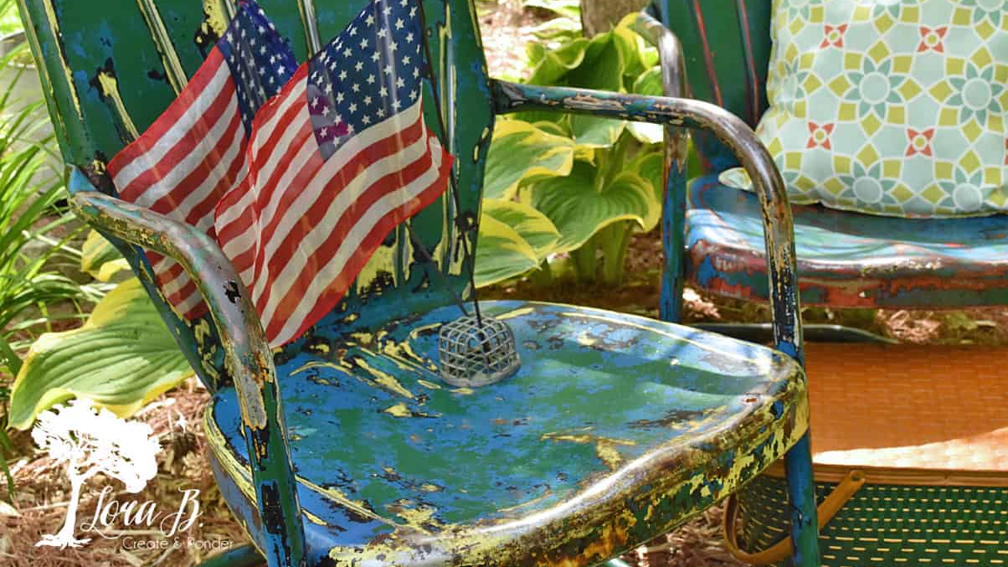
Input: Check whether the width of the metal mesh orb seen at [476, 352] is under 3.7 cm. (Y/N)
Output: N
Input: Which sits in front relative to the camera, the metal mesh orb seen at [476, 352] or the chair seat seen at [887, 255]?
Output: the metal mesh orb
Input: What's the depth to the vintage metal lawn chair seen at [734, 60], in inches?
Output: 97.0 in
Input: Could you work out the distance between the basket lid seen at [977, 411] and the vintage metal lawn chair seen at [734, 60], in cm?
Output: 63.1 cm
